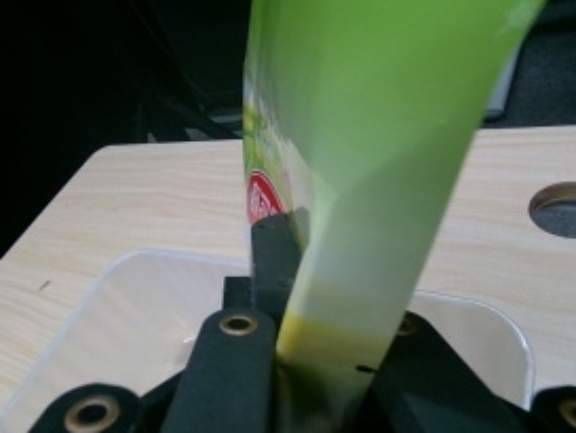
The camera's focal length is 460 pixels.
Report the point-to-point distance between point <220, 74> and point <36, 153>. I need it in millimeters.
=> around 680 mm
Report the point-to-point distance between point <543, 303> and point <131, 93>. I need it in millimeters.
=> around 1276 mm
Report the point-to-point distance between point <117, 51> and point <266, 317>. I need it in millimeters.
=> around 1358 mm
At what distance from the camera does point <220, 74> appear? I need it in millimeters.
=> around 1515 mm
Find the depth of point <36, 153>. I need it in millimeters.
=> around 1041 mm
